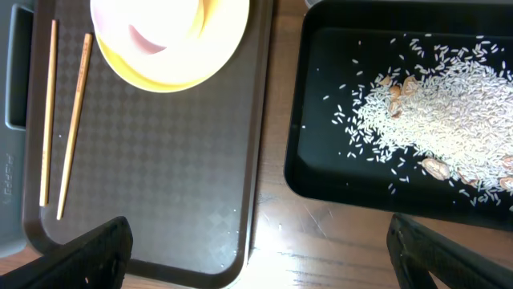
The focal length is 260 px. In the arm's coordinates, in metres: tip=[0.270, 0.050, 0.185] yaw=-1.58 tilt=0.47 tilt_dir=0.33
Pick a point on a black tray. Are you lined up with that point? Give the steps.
Black tray: pixel (166, 156)
Spot straight below the gripper: (282, 182)
Offset right in the image ≈ -0.141 m
Offset up in the image ≈ 0.022 m
Image right, in the arm's axes = (cos(yaw), sin(yaw)) = (cos(-1.58), sin(-1.58)) = (-0.009, -1.000)
Image up, in the arm's axes = (-sin(yaw), cos(yaw)) = (1.000, -0.009)
Move = offset right · image right + offset up · image up = -0.141 · (-0.009, -1.000) + 0.022 · (1.000, -0.009) = (0.023, 0.141) m
Goal = tip + move = (0.270, 0.050) + (0.023, 0.141) = (0.293, 0.191) m
Length of the move = √(0.023² + 0.141²) = 0.143 m
Lined up (within 0.02 m)? 0.143 ≥ 0.02, so no
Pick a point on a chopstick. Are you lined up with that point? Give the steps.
Chopstick: pixel (88, 39)
Spot straight below the gripper: (282, 182)
Offset right in the image ≈ -0.243 m
Offset up in the image ≈ 0.167 m
Image right, in the arm's axes = (cos(yaw), sin(yaw)) = (cos(-1.58), sin(-1.58)) = (-0.009, -1.000)
Image up, in the arm's axes = (-sin(yaw), cos(yaw)) = (1.000, -0.009)
Move = offset right · image right + offset up · image up = -0.243 · (-0.009, -1.000) + 0.167 · (1.000, -0.009) = (0.169, 0.241) m
Goal = tip + move = (0.270, 0.050) + (0.169, 0.241) = (0.439, 0.291) m
Length of the move = √(0.169² + 0.241²) = 0.294 m
Lined up (within 0.02 m)? 0.294 ≥ 0.02, so no
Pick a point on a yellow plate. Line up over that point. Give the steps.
Yellow plate: pixel (227, 13)
Spot straight below the gripper: (282, 182)
Offset right in the image ≈ -0.062 m
Offset up in the image ≈ 0.179 m
Image right, in the arm's axes = (cos(yaw), sin(yaw)) = (cos(-1.58), sin(-1.58)) = (-0.009, -1.000)
Image up, in the arm's axes = (-sin(yaw), cos(yaw)) = (1.000, -0.009)
Move = offset right · image right + offset up · image up = -0.062 · (-0.009, -1.000) + 0.179 · (1.000, -0.009) = (0.180, 0.060) m
Goal = tip + move = (0.270, 0.050) + (0.180, 0.060) = (0.450, 0.110) m
Length of the move = √(0.180² + 0.060²) = 0.190 m
Lined up before moving (within 0.02 m)? 0.190 ≥ 0.02, so no
